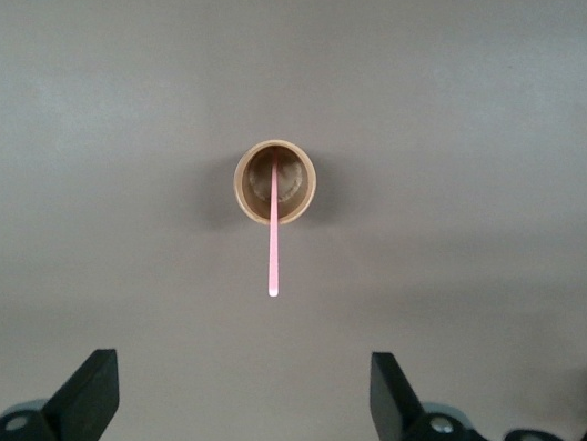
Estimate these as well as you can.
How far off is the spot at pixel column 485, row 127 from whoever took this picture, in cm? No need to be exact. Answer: About 53 centimetres
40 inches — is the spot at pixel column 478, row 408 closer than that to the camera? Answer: Yep
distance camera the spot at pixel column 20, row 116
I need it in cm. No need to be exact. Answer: About 51 centimetres
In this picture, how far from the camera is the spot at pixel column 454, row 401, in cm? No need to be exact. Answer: About 59 centimetres
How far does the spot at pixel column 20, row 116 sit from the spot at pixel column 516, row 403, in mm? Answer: About 746 millimetres
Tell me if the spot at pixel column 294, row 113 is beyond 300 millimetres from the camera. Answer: Yep
